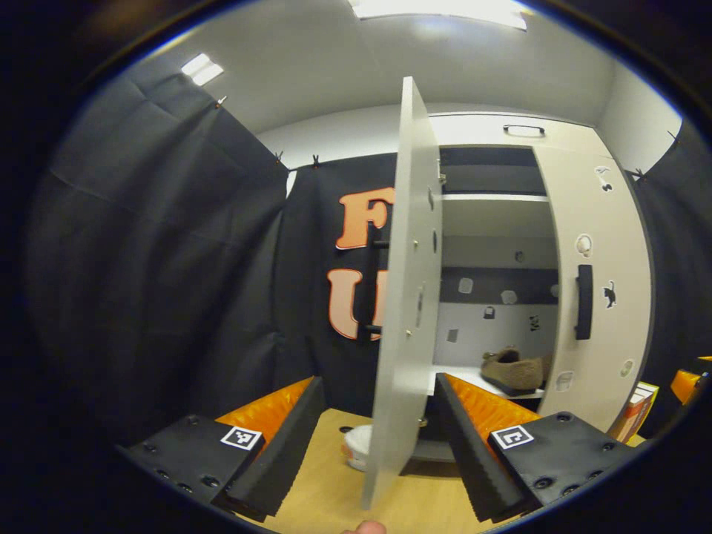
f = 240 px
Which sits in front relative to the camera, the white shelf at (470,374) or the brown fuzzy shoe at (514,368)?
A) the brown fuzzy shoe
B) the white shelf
A
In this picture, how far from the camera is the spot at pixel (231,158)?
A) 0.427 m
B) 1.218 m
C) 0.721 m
C
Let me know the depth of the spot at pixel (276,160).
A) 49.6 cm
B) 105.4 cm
B
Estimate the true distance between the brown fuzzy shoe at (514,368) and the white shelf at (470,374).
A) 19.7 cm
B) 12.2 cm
A
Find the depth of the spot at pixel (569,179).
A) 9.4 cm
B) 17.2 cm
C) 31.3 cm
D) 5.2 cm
C
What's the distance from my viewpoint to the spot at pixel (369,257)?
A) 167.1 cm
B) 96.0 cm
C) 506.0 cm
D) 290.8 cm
B
